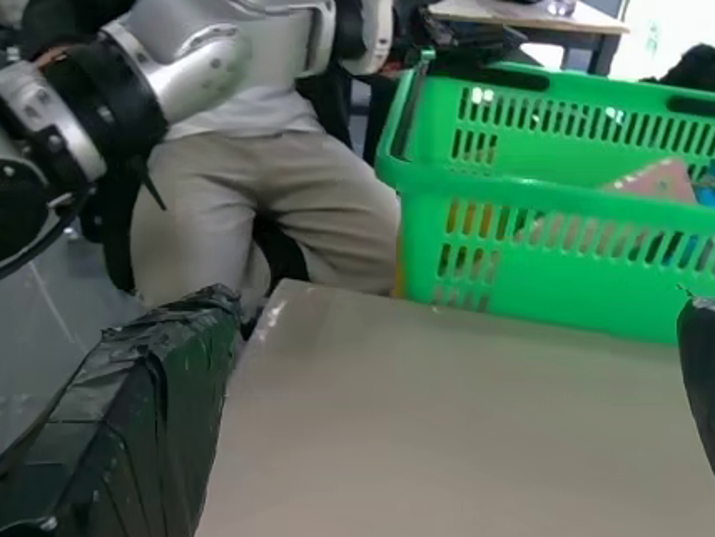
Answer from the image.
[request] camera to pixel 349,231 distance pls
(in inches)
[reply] About 38.1 in.
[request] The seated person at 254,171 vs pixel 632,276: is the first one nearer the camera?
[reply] No.
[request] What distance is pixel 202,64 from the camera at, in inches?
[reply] About 13.5 in.
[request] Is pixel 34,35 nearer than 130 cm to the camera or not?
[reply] Yes.
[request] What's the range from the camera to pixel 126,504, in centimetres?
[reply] About 6.5 cm.
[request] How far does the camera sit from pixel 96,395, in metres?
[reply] About 0.068 m.
